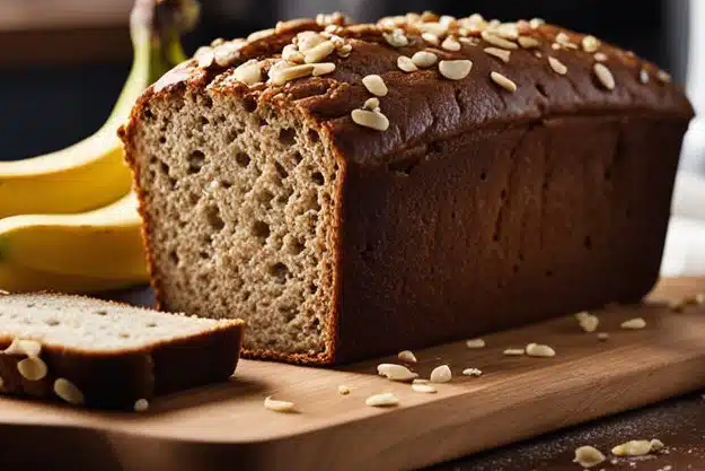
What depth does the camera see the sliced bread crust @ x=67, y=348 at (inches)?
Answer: about 37.1 inches
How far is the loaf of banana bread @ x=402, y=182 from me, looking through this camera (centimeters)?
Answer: about 104.3 centimeters
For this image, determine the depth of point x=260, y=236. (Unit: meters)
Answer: about 1.042 meters
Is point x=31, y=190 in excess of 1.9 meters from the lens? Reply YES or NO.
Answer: NO
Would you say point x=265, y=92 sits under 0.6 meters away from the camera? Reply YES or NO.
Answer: NO
